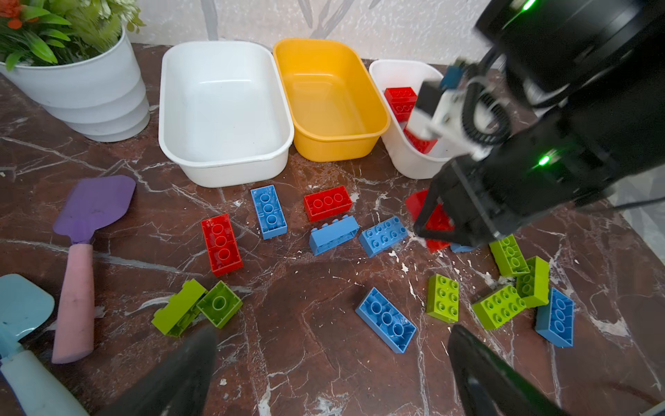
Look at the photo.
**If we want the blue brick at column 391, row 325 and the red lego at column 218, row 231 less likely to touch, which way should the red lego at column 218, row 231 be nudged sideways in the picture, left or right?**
Left.

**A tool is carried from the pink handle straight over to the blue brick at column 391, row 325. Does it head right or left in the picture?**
Right.

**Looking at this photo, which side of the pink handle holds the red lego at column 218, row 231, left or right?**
Right.

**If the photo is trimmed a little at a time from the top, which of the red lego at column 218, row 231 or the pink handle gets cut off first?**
The red lego.

